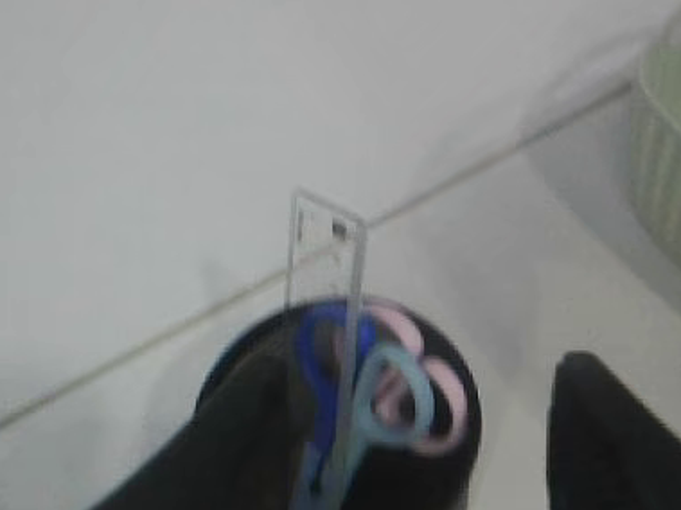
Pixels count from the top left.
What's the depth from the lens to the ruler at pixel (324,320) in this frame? 10.3 in
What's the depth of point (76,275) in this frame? 16.2 in
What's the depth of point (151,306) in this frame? 15.8 in
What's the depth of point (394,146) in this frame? 17.2 in
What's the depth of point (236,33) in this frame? 19.3 in
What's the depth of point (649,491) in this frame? 3.3 in
